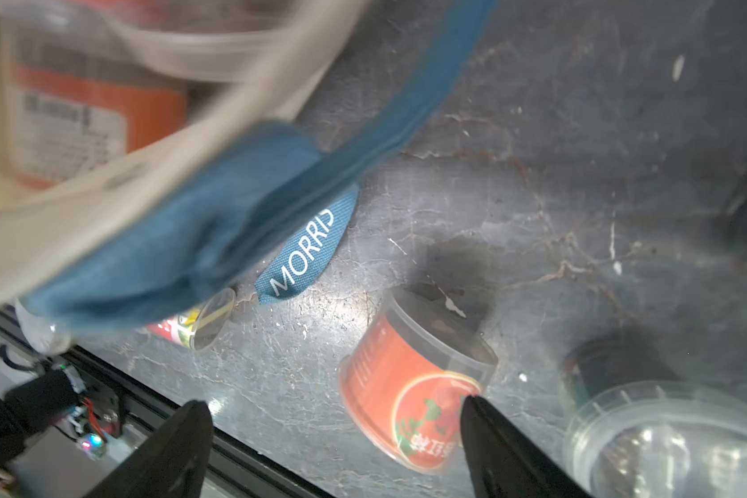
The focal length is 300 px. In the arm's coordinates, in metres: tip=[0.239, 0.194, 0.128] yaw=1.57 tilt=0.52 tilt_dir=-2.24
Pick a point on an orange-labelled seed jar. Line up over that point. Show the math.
Orange-labelled seed jar: at (413, 383)
Spot straight below the gripper: (383, 339)
Error right in the picture ≈ 0.016 m
Error up in the picture ≈ -0.013 m
Picture right, in the arm's axes = (cos(yaw), sin(yaw)) = (cos(1.57), sin(1.57)) = (0.001, 1.000)
Picture up, in the arm's axes = (-sin(yaw), cos(yaw)) = (-1.000, 0.001)
Move = error right * picture right + error up * picture up = 0.016 * (0.001, 1.000) + (-0.013) * (-1.000, 0.001) = (0.013, 0.016) m
New position = tip + move = (0.239, 0.194) + (0.013, 0.016) = (0.252, 0.210) m
Distance to move = sqrt(0.013^2 + 0.016^2) = 0.021 m
Already lined up (within 0.02 m)? 0.021 >= 0.02, so no
